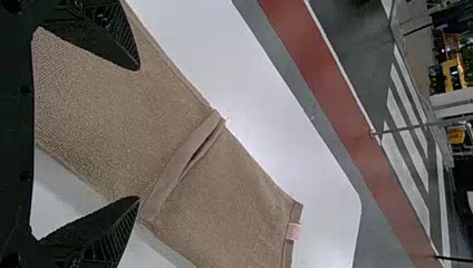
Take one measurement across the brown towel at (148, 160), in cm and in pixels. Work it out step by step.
True span ≈ 16.7 cm
Edges: (107, 197), (210, 108)
Span in pixels = √((210 − 107)² + (197 − 108)²) = 136 px
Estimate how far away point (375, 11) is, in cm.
449.9
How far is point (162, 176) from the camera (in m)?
0.269
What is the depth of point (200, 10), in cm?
37.3
